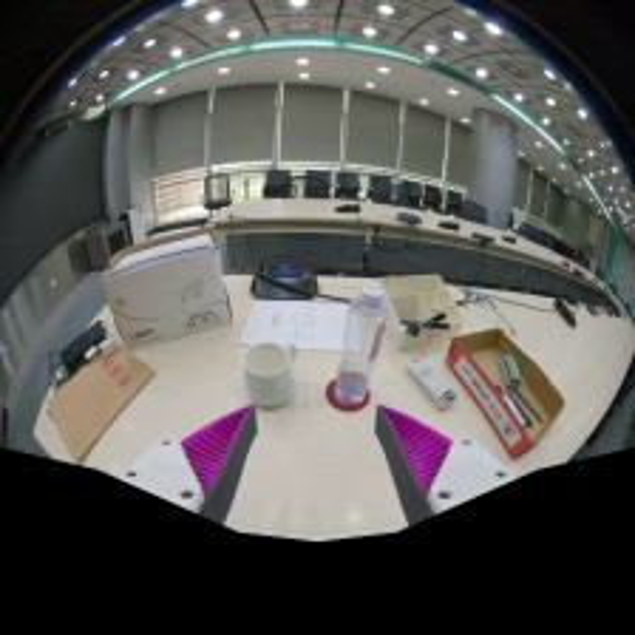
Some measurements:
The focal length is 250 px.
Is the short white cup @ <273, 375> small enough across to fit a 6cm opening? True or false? false
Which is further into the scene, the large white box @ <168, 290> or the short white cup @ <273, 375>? the large white box
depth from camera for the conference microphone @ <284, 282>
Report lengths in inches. 30.1in
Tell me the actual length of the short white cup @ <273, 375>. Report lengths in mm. 115mm
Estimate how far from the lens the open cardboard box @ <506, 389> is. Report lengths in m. 0.474m
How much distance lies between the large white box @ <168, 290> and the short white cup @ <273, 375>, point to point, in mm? 338mm
